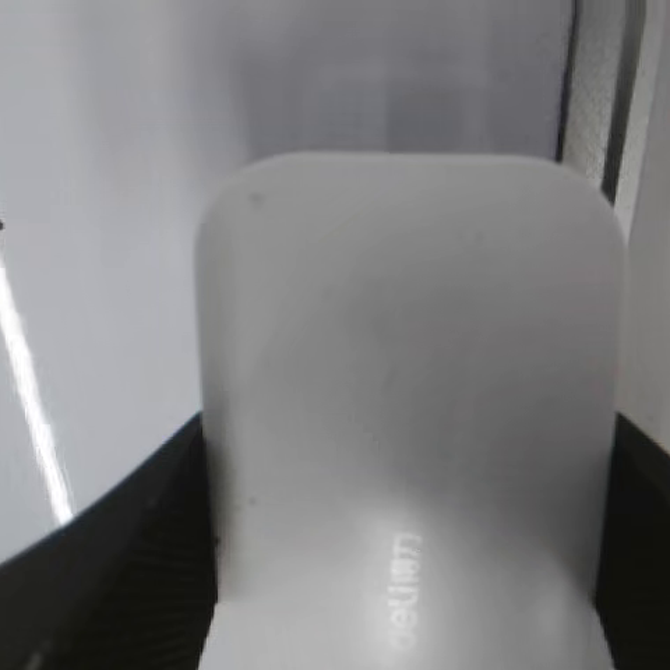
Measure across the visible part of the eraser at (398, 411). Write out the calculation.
True size ≈ 6.0 cm
Opposite edges: (203, 411), (613, 411)
Apparent size = 613 − 203 = 410 px
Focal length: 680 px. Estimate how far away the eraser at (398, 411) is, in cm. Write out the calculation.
Depth = focal length × true size ÷ apparent size = 680 × 6.0 ÷ 410 = 10.0 cm
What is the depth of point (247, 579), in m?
0.105
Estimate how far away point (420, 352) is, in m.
0.097
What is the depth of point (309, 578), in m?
0.104
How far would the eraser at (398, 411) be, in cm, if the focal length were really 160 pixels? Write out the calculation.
Depth = focal length × true size ÷ apparent size = 160 × 6.0 ÷ 410 = 2.3 cm
